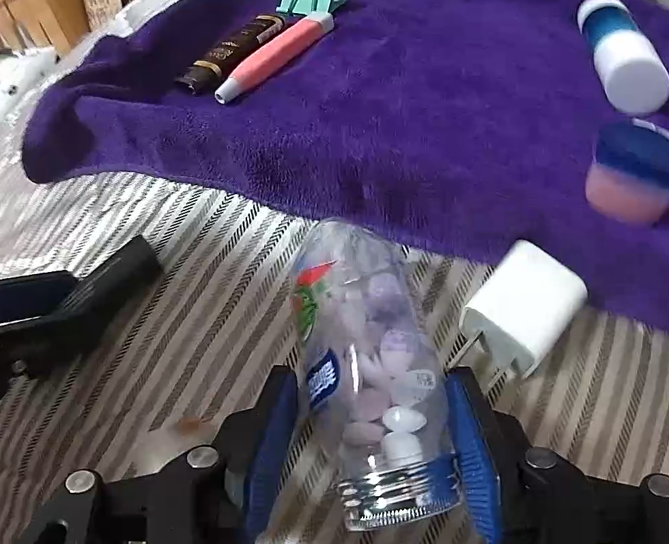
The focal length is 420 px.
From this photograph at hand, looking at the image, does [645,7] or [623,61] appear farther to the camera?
[645,7]

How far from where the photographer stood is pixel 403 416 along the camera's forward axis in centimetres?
9.0

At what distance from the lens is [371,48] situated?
208 mm

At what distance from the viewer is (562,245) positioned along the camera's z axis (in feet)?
0.356

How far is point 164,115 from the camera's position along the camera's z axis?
0.156 metres

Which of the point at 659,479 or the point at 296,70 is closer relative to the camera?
the point at 659,479

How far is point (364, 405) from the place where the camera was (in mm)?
91

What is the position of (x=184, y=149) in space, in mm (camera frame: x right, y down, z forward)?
(-63, -50, 162)

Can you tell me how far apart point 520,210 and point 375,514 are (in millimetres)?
88

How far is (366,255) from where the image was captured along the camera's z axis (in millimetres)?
109

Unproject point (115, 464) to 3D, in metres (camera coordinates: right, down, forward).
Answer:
(-0.080, 0.068, 0.125)

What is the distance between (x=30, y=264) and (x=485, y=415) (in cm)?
22.1

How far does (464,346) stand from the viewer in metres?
0.124

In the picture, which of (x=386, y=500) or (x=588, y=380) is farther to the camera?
(x=588, y=380)

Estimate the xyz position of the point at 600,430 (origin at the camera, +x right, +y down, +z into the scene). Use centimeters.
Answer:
(8.2, 5.0, 10.5)

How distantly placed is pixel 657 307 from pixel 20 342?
21.5cm

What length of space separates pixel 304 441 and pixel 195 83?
189mm

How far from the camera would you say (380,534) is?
0.104 metres

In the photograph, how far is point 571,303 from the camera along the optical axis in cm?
10.4

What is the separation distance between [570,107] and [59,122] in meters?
0.262

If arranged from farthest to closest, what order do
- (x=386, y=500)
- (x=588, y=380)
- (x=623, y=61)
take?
(x=623, y=61)
(x=588, y=380)
(x=386, y=500)

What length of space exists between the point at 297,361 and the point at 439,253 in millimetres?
60

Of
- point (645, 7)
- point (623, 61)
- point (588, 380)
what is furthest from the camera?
point (645, 7)
